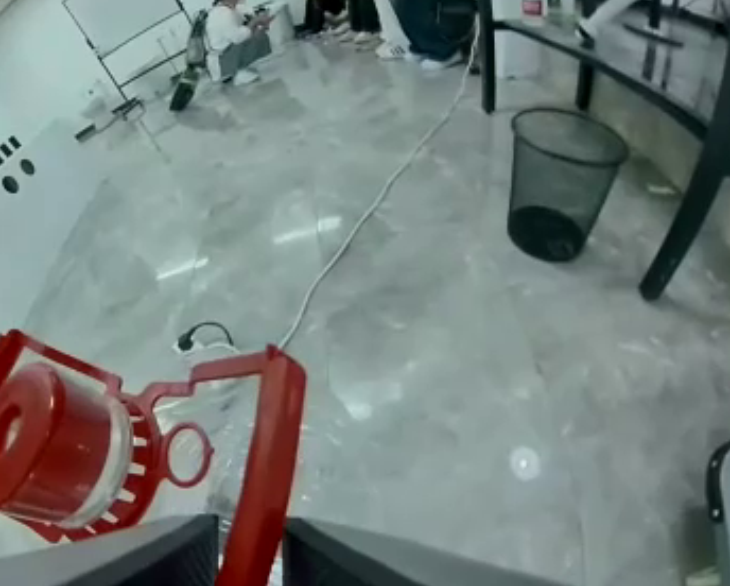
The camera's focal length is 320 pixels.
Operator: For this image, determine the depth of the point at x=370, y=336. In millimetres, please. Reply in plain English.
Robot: It's about 689 mm away.
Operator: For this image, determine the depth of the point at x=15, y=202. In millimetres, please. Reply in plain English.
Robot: It's about 955 mm away.
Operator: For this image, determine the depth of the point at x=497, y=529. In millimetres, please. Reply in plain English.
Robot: It's about 443 mm away.
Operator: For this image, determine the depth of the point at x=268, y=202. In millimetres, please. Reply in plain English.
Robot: It's about 1068 mm away.
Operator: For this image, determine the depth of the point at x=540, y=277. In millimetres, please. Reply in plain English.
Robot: It's about 753 mm away.
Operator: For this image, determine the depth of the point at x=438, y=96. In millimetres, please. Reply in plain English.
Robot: It's about 1451 mm away.
